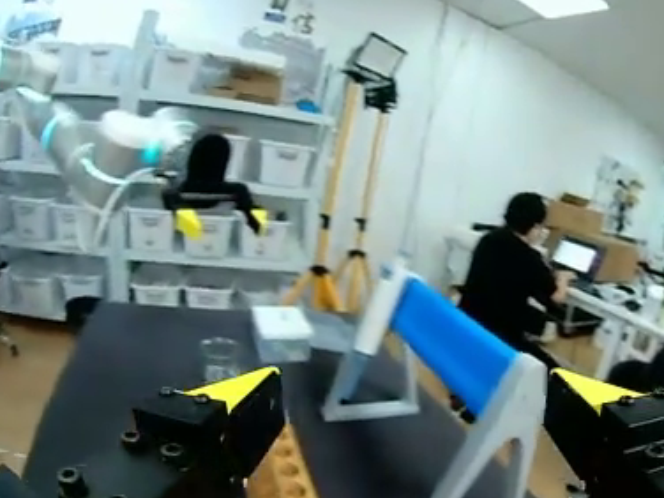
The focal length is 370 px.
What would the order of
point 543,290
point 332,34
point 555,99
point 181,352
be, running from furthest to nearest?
point 555,99
point 332,34
point 543,290
point 181,352

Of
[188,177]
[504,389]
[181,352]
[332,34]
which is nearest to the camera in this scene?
[504,389]

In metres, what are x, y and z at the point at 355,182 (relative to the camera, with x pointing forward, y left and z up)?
(2.601, -0.161, 0.465)

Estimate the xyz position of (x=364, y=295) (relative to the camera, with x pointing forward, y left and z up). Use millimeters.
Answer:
(2822, -244, -354)

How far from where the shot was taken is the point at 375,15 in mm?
2342

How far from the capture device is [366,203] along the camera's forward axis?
2254mm

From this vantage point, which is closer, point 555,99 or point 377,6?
point 377,6

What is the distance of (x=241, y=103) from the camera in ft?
5.948

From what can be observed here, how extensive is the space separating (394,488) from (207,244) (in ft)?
5.636

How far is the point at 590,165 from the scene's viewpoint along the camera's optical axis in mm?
3388

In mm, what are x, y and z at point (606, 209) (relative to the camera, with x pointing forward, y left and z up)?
(3623, -3299, 491)

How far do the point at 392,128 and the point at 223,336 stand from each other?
2.218m

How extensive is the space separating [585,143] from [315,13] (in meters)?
3.149

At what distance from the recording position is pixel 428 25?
2471 mm

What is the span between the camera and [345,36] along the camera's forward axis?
233.1 centimetres

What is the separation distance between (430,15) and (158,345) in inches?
113.65

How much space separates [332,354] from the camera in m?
0.776

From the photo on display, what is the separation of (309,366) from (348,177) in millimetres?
1999

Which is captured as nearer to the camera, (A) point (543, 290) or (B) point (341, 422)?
(B) point (341, 422)

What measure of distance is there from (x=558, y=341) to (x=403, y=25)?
2935 mm

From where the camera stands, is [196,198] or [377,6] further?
[377,6]

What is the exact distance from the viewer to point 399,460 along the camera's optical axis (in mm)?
478

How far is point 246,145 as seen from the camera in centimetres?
190.0
